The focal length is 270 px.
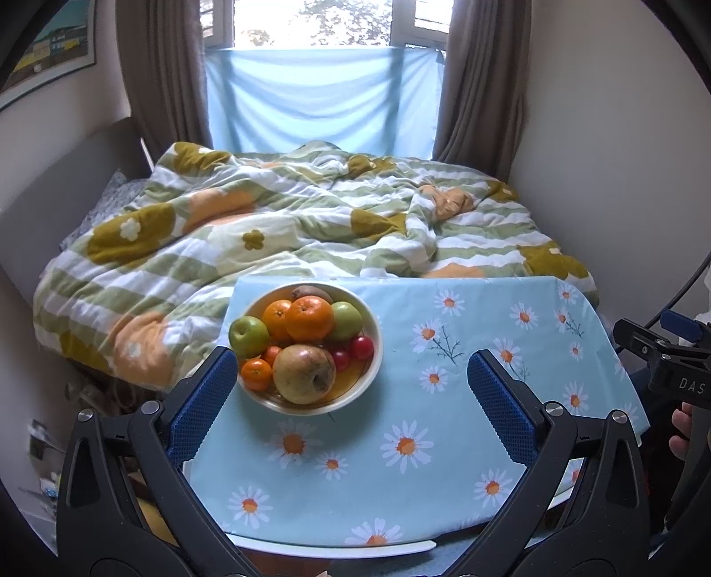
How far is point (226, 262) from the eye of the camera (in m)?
0.714

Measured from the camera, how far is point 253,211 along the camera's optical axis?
2.843 feet

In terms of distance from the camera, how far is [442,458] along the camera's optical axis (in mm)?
260

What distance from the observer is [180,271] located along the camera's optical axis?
0.659 metres

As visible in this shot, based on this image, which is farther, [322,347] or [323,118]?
[323,118]

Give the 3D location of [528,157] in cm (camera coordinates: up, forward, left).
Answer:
(58.3, 110.7, -89.5)

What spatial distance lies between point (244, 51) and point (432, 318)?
1541 millimetres

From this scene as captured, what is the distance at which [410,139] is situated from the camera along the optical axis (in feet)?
4.800

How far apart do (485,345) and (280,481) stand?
341 millimetres

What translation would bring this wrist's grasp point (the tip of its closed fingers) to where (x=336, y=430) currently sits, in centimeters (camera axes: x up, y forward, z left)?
(-15.5, 15.7, 2.1)

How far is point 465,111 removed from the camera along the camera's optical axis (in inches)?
45.59

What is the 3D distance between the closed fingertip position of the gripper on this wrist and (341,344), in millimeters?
219

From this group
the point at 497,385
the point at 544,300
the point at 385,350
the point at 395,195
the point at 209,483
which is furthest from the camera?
the point at 395,195

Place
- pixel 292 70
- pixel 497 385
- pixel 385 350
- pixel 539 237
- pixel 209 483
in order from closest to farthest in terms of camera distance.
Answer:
pixel 497 385 → pixel 209 483 → pixel 385 350 → pixel 539 237 → pixel 292 70

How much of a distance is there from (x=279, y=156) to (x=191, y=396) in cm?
132.8

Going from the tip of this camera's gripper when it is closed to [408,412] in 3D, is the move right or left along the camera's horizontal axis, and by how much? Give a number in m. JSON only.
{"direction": "right", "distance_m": 0.069}

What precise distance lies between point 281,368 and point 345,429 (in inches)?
4.36

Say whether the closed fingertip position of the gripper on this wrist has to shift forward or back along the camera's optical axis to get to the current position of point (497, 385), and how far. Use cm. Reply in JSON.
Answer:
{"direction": "back", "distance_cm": 4.7}

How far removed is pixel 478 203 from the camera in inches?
39.85

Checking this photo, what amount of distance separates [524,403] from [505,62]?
157.5 cm

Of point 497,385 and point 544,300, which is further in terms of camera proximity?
point 544,300

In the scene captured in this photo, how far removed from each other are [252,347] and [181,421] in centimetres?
25.3

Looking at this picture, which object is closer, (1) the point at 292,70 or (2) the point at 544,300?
(2) the point at 544,300

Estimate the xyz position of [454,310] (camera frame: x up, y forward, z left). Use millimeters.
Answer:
(-63, 423, -164)

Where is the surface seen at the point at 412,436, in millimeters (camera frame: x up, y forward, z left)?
(-200, 282, -71)

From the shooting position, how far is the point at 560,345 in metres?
0.367

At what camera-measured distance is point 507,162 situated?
4.182 ft
